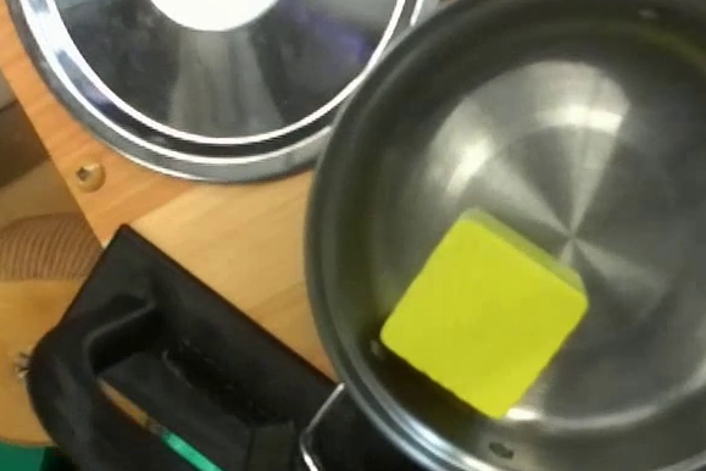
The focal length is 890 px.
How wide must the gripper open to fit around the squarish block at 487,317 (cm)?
3.4
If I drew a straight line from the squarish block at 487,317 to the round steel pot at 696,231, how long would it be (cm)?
5.4
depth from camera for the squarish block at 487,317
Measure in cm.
19.0
